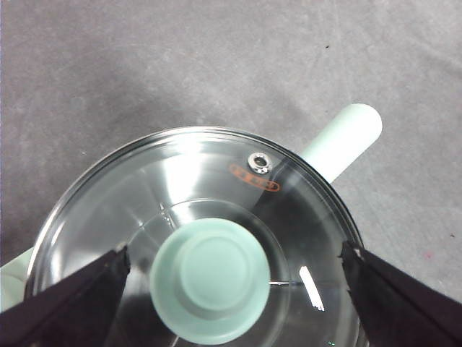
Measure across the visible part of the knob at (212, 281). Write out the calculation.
Actual size ≈ 4.7 cm
Edge pixels: (149, 281), (269, 281)
Size in the image = 269 - 149 = 120 px
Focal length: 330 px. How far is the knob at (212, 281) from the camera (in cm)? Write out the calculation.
Distance from the camera = focal length · actual size / size in the image = 330 · 4.7 / 120 = 12.9 cm
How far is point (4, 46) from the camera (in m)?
0.343
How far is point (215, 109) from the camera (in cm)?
35.1
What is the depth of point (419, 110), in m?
0.386
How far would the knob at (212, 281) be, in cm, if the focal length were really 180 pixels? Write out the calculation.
Distance from the camera = focal length · actual size / size in the image = 180 · 4.7 / 120 = 7.0 cm
